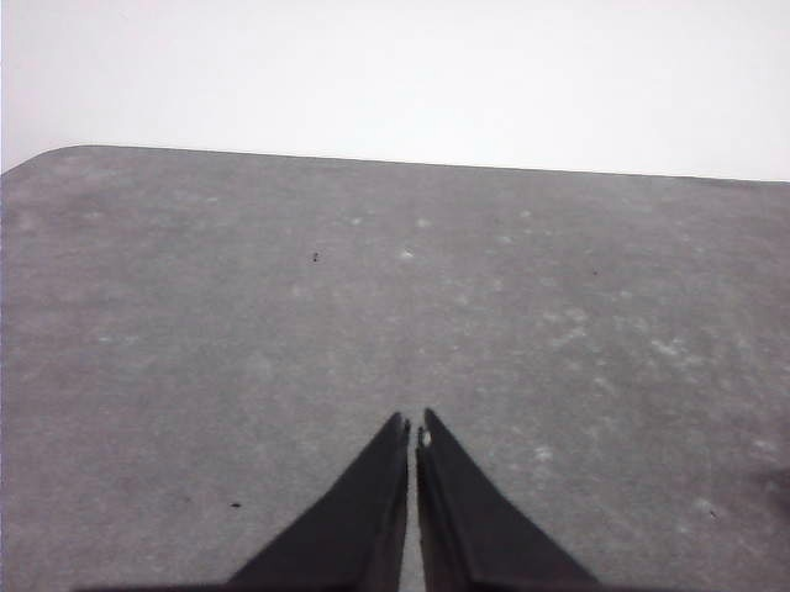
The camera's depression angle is 30°.
